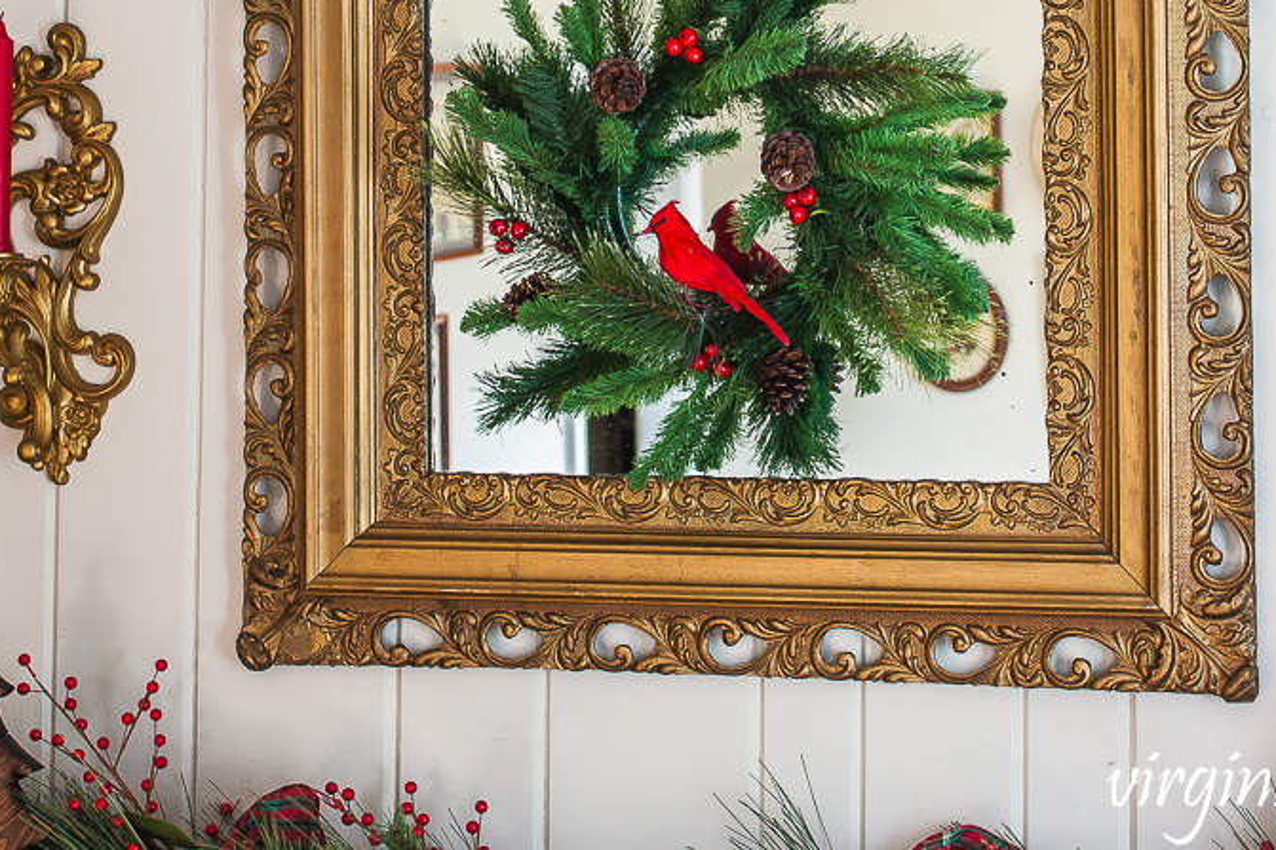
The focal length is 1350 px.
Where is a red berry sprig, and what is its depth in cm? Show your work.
Position in the image: (99, 746)
Endpoints: (27, 655), (153, 812)
Size in pixels = √((153 - 27)² + (812 - 655)²) = 201 px
Physical size ≈ 17.4 cm
Depth = focal length × physical size / size in pixels = 1350 × 17.4 / 201 = 116.9 cm
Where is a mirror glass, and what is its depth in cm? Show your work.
Position in the image: (873, 426)
Endpoints: (434, 289), (1039, 204)
Size in pixels = √((1039 - 434)² + (289 - 204)²) = 611 px
Physical size ≈ 51.5 cm
Depth = focal length × physical size / size in pixels = 1350 × 51.5 / 611 = 113.8 cm
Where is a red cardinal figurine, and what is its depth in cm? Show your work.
Position in the image: (702, 265)
Endpoints: (651, 217), (788, 345)
Size in pixels = √((788 - 651)² + (345 - 217)²) = 187 px
Physical size ≈ 15.1 cm
Depth = focal length × physical size / size in pixels = 1350 × 15.1 / 187 = 109.0 cm
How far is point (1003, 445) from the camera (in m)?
1.137
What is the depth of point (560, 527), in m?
1.171
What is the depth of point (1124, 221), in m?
1.120
